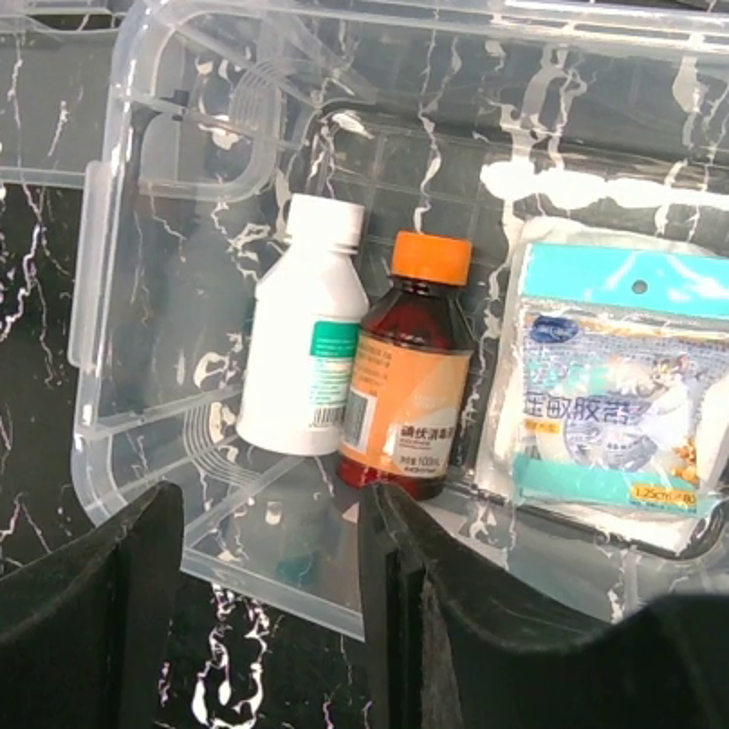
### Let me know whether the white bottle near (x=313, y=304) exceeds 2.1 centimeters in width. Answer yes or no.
yes

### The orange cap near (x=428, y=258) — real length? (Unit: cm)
2.7 centimeters

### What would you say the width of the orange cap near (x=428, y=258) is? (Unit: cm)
1.6 centimeters

